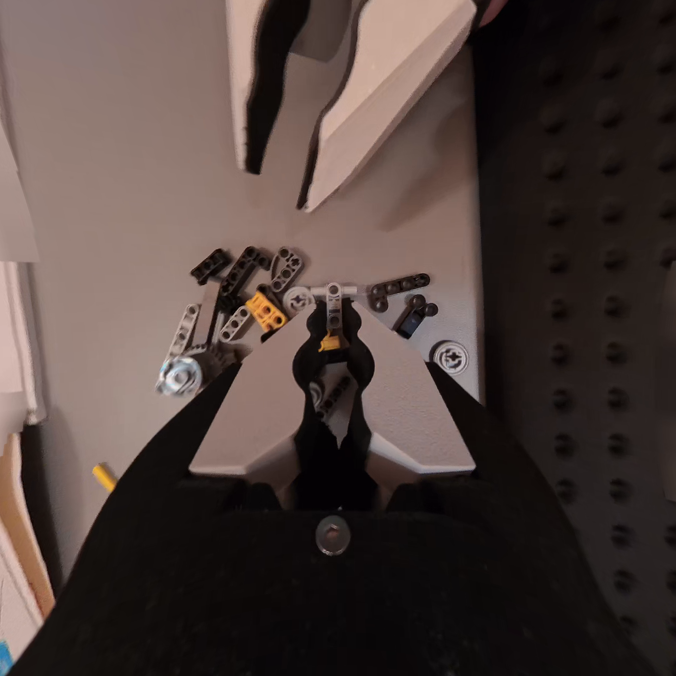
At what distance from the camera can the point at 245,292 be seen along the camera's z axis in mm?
164

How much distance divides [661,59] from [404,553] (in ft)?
0.73

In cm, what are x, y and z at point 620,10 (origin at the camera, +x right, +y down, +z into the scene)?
(12.6, -14.7, 12.7)

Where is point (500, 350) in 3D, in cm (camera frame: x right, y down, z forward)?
(8.2, 0.7, 14.4)

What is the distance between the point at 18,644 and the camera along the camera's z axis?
0.17m

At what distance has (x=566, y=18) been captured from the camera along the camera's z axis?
129 millimetres

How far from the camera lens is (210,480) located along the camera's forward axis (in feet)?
0.20

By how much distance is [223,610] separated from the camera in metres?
0.04

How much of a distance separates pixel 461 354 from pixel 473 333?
0.048ft

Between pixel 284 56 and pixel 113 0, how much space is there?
0.17 m

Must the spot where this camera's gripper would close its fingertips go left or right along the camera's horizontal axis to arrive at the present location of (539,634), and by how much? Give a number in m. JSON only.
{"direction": "right", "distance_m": 0.028}

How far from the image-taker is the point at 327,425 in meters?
0.16

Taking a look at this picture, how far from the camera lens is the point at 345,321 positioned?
12.9cm

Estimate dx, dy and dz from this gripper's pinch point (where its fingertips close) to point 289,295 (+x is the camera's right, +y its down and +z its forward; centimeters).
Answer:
(-2.7, -0.9, 0.4)

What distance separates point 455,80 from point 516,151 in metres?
0.06

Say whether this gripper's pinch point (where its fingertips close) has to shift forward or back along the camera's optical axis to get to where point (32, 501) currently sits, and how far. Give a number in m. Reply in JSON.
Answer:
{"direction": "forward", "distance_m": 0.022}

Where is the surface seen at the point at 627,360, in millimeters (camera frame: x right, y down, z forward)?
(134, 11, 131)

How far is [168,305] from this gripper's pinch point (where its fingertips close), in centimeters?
10.0

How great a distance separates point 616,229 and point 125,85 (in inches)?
10.65

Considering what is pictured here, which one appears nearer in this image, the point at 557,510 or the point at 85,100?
the point at 557,510

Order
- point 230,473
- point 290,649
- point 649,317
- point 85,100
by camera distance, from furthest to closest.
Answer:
point 85,100 > point 649,317 > point 230,473 > point 290,649

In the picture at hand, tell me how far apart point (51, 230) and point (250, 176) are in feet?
0.41

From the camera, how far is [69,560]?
6.85 inches

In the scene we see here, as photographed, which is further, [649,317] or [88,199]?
[88,199]

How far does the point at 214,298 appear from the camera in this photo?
15.8cm

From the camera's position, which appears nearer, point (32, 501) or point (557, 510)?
point (557, 510)

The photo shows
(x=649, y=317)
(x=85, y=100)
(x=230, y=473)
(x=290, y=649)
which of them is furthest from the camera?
(x=85, y=100)
